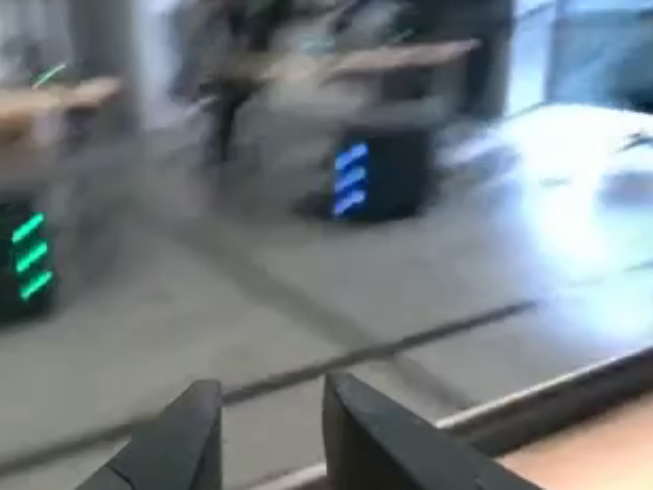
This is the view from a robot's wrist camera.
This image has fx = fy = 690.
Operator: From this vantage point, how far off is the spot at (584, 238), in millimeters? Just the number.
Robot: 3437
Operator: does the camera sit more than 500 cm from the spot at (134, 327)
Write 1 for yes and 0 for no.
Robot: 0
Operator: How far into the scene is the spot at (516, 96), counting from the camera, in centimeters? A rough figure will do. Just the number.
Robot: 495
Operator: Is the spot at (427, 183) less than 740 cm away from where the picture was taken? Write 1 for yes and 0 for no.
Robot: 1
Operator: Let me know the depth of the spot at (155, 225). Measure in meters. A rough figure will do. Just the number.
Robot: 3.66
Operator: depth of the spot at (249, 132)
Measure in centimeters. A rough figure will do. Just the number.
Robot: 350
